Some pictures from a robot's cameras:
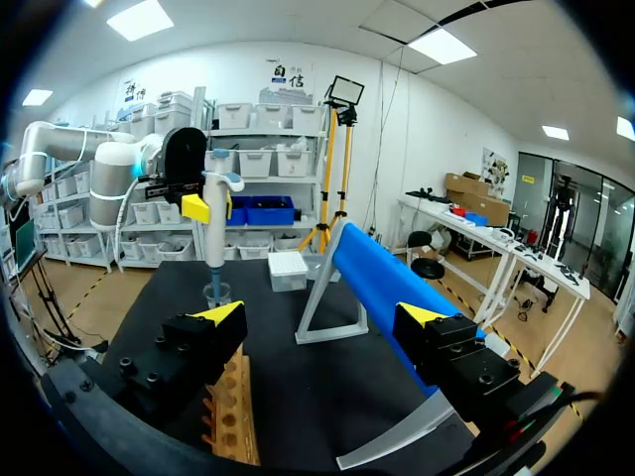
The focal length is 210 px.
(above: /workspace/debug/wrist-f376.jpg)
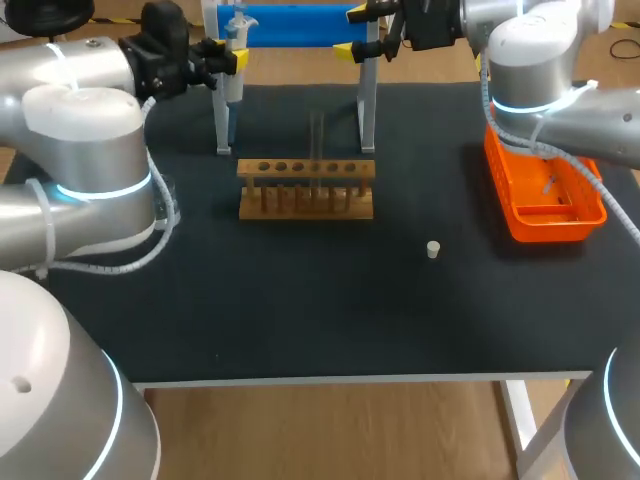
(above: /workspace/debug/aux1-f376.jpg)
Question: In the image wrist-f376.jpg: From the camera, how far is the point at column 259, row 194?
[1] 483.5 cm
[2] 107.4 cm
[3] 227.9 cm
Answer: 3

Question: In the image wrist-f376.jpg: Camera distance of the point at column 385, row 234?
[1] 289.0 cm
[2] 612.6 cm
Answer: 1

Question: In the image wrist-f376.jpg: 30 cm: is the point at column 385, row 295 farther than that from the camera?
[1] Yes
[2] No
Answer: 2

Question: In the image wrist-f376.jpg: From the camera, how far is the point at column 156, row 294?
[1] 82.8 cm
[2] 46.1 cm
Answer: 2

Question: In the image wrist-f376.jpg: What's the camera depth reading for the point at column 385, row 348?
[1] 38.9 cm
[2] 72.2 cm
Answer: 1

